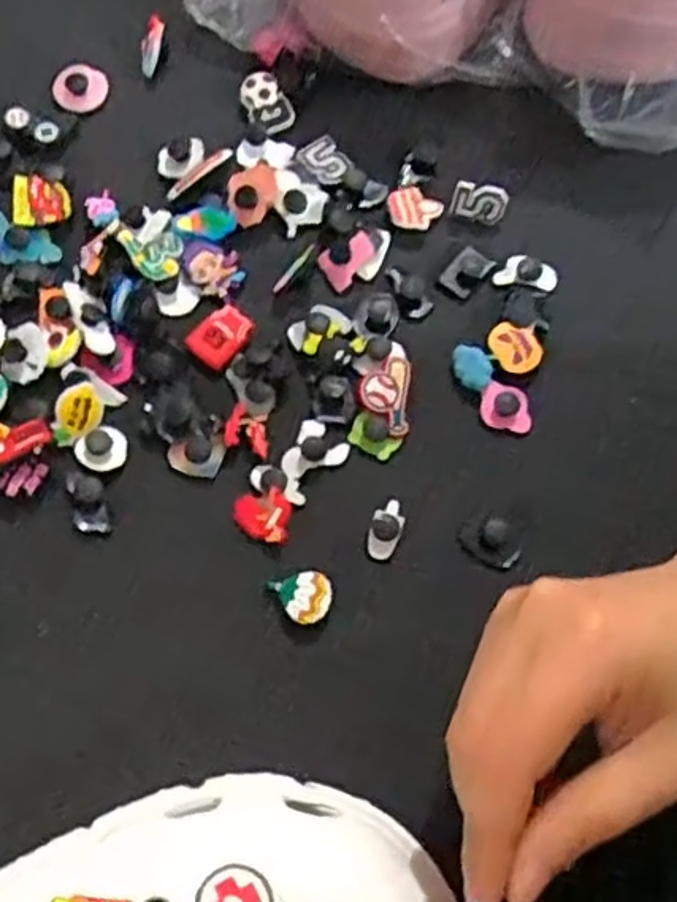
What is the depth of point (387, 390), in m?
0.395
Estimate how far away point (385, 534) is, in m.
0.376
